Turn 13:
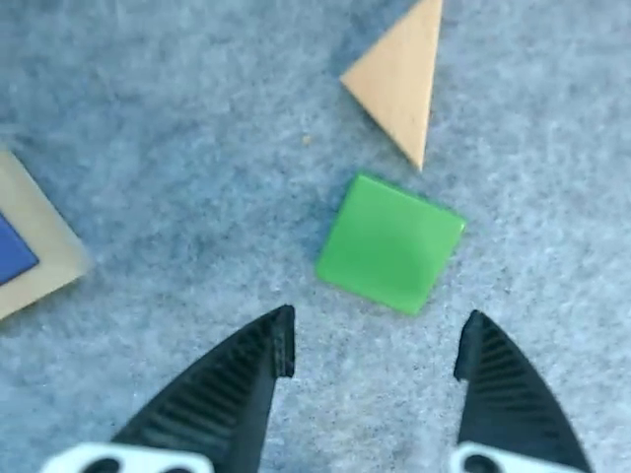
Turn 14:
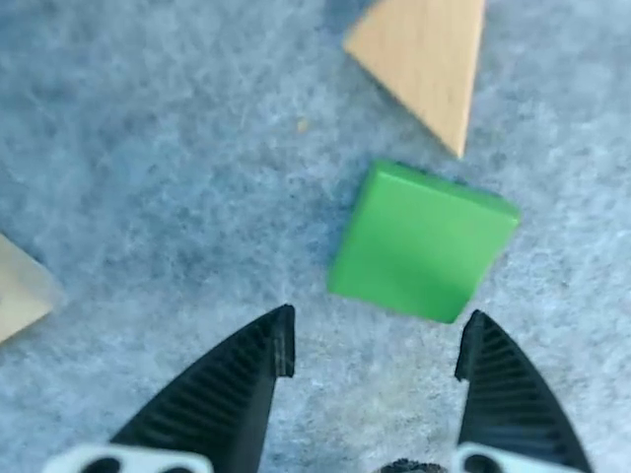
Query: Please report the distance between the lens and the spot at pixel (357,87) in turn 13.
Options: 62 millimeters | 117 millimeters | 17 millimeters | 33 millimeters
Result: 117 millimeters
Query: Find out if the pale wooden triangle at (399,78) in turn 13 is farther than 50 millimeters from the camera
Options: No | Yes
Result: Yes
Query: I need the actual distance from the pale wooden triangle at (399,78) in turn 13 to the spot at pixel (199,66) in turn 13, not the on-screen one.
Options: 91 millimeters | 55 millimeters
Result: 55 millimeters
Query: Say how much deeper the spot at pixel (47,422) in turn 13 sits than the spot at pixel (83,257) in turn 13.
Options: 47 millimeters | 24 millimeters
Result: 24 millimeters
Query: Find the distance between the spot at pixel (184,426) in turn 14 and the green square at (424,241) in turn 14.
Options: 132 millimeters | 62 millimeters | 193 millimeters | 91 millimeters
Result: 62 millimeters
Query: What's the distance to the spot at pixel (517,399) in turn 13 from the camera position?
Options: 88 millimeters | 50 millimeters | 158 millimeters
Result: 88 millimeters
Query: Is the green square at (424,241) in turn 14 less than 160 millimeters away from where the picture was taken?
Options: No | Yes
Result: Yes
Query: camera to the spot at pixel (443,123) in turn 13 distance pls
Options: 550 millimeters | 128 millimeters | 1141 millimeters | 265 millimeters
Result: 128 millimeters
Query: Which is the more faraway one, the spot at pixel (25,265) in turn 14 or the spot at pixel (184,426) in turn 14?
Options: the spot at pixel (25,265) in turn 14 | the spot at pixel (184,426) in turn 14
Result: the spot at pixel (25,265) in turn 14
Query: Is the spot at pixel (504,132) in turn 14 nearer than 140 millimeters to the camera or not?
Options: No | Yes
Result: Yes
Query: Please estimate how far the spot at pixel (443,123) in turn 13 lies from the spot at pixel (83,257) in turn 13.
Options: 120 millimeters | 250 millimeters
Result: 120 millimeters
